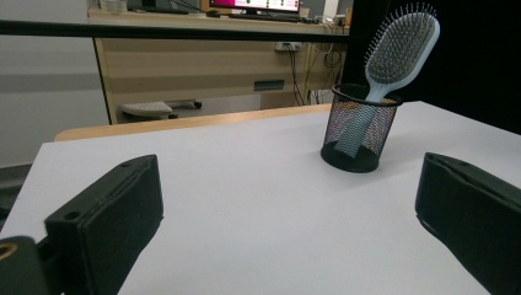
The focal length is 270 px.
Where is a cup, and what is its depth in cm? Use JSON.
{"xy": [360, 118], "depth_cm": 32.6}
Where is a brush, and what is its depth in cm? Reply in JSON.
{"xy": [407, 33], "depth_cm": 34.5}
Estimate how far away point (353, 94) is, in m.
0.375
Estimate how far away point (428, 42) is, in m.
0.333
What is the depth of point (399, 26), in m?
0.352
